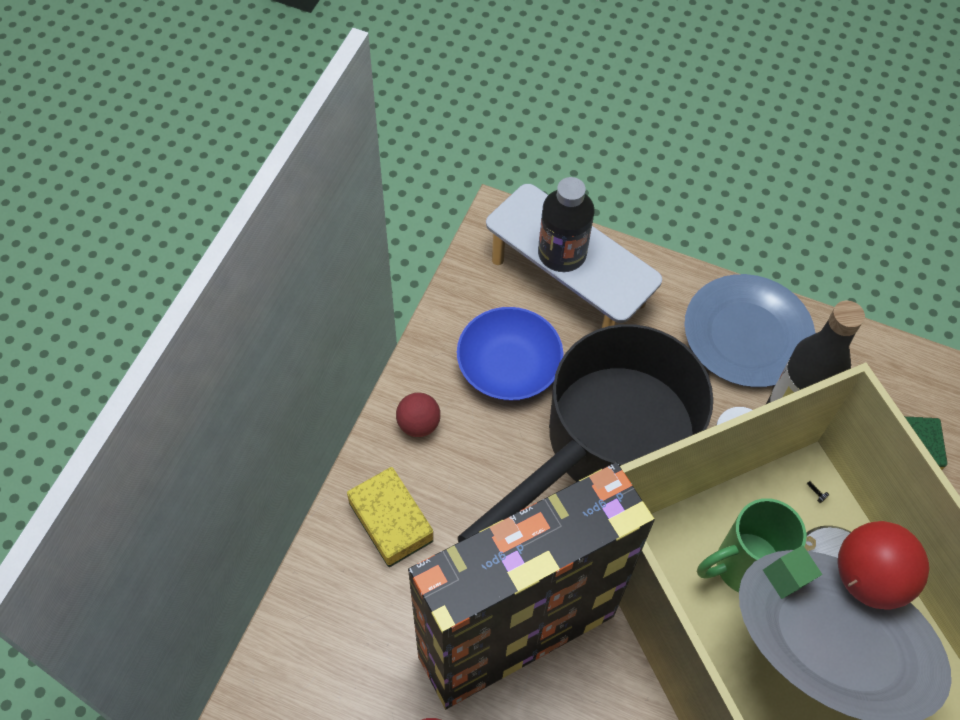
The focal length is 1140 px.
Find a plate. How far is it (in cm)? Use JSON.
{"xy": [846, 645], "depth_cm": 104.4}
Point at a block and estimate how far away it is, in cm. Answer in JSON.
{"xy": [792, 572], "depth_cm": 105.1}
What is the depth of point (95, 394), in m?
2.011
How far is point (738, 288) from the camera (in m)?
1.373
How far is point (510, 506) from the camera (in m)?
1.122
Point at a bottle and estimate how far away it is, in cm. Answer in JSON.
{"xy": [566, 226], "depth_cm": 123.6}
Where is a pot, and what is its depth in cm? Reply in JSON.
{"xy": [614, 408], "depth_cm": 130.0}
